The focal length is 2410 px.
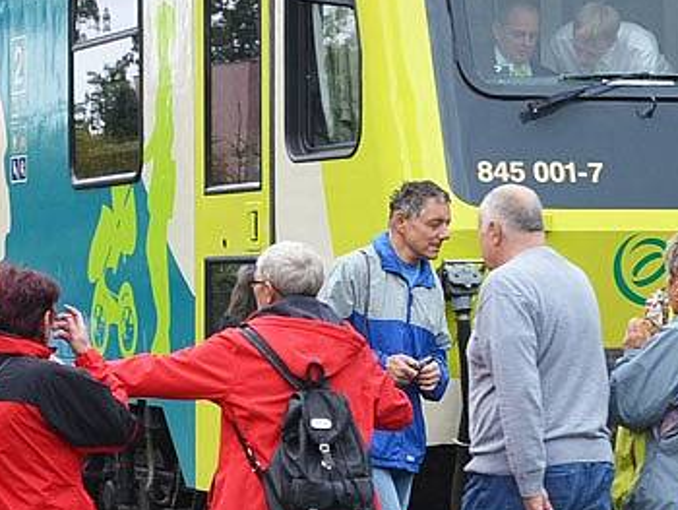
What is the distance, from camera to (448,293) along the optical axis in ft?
29.2

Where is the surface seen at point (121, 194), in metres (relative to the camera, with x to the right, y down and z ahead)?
(-1.03, -0.28, 11.38)

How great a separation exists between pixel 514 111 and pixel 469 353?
2.15 m

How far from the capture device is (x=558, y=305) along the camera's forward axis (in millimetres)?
7068

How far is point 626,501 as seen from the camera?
7.37 meters

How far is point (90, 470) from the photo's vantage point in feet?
39.5

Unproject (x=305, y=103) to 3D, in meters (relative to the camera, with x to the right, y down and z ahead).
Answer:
(-0.14, -0.61, 9.73)

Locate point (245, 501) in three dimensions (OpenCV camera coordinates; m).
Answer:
(-0.26, 0.68, 6.70)

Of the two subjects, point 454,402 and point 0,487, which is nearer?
point 0,487

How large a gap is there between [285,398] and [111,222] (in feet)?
16.3

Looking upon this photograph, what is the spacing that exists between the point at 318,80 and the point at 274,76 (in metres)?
0.32

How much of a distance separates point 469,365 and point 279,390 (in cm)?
88

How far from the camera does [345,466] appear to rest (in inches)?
260

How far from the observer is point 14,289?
247 inches

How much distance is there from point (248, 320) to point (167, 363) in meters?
0.35

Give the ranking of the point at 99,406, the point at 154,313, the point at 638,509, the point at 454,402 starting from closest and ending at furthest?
the point at 99,406 → the point at 638,509 → the point at 454,402 → the point at 154,313

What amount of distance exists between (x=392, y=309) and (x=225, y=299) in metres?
2.39

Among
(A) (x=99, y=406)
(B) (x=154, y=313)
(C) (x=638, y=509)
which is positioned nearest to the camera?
(A) (x=99, y=406)

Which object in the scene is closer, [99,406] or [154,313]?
[99,406]

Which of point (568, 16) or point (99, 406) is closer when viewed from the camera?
point (99, 406)

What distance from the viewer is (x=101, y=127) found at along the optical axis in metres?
11.6

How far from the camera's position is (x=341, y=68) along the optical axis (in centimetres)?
951

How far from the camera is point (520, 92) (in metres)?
9.30
